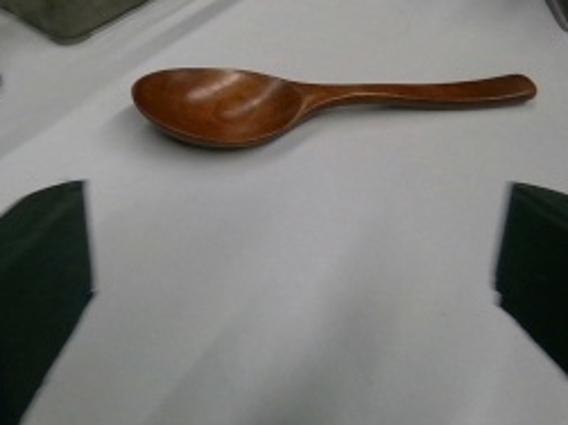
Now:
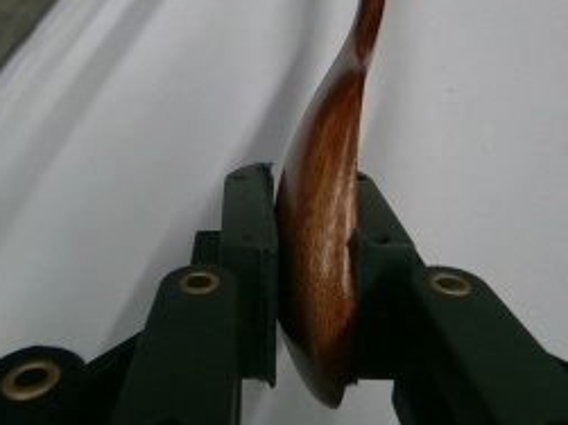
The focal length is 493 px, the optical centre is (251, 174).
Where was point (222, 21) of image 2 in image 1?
[262, 26]
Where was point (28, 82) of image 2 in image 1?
[133, 29]
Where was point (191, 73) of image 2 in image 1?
[234, 46]
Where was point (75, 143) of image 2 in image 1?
[152, 63]
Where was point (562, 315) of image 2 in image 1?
[443, 216]
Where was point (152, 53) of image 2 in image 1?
[213, 32]
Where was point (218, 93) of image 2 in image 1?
[248, 59]
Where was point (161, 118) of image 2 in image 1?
[209, 63]
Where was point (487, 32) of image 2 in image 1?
[437, 67]
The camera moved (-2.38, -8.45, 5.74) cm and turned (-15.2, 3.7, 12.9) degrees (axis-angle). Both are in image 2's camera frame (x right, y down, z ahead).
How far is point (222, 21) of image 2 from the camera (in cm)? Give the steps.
Same point in image 1: (262, 26)
Lens distortion: small
Corrected for the turn = (262, 26) rotated by (15.2, -3.7, -12.9) degrees = (176, -127)
Shift in y = -127 − 21 = -148 px
Pixels from centre = -127 − 174 = -301 px
Depth = (focal length × move down − pixels from centre × move ahead) / shift = (493 × (-8.45) − (-301) × 5.74) / (-148) = (-4165.85 − (-1727.74)) / (-148) = -2438.11 / (-148) = 16.5 cm
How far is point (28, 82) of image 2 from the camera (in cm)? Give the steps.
Same point in image 1: (133, 29)
Lens distortion: small
Corrected for the turn = (133, 29) rotated by (15.2, -3.7, -12.9) degrees = (33, -93)
Shift in y = -93 − 82 = -175 px
Pixels from centre = -93 − 174 = -267 px
Depth = (focal length × move down − pixels from centre × move ahead) / shift = (493 × (-8.45) − (-267) × 5.74) / (-175) = (-4165.85 − (-1532.58)) / (-175) = -2633.27 / (-175) = 15.0 cm
